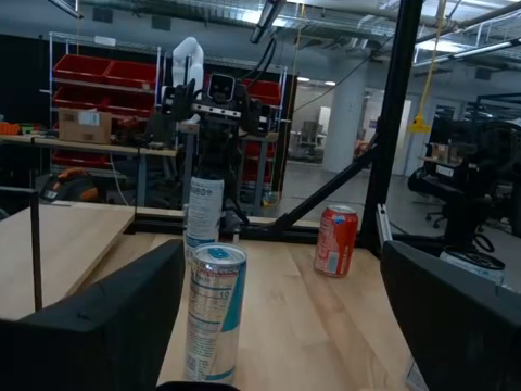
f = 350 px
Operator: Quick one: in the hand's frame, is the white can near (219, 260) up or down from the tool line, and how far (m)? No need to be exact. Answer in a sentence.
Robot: In the tool frame, the vertical correction needed to align with the white can near (219, 260) is 0.11 m down.
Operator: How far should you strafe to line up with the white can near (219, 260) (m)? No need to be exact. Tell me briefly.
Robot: For the white can near (219, 260): 0.05 m to the left.
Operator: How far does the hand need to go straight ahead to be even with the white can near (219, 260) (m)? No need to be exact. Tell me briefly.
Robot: Something like 0.18 m.
